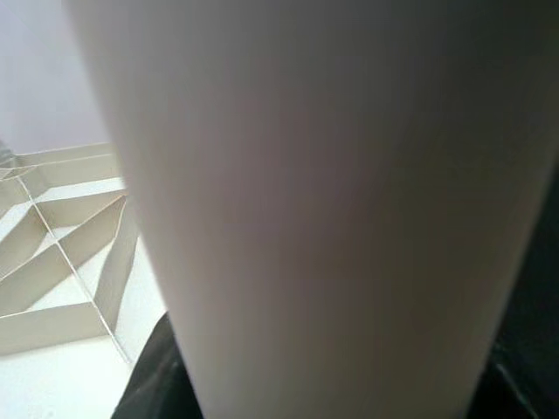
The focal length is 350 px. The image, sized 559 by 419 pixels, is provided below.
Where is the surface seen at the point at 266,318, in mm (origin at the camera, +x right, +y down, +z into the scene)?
(-2, 17, 55)

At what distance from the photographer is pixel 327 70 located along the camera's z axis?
1.57 inches

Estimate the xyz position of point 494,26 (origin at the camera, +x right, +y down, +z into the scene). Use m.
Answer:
(0.023, -0.019, 0.038)

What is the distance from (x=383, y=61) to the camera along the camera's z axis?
40mm

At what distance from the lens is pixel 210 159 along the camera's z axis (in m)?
0.05

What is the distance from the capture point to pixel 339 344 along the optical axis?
55 millimetres

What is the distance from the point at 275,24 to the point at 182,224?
0.03m

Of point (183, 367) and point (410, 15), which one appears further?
point (183, 367)

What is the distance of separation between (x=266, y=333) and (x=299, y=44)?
4.2 cm

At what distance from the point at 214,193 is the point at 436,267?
33 mm

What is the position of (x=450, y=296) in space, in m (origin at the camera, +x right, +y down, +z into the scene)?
(0.026, 0.014, 0.053)

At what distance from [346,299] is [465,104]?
1.18 inches

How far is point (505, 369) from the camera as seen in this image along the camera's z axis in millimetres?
61

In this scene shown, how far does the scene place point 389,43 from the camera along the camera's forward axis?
0.04 meters

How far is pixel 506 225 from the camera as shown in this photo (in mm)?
51

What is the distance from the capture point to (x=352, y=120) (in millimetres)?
42

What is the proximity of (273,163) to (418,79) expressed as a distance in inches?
0.76

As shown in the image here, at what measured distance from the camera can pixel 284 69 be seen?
4.1 cm

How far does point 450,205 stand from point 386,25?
0.02m

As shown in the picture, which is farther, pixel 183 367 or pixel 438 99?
pixel 183 367
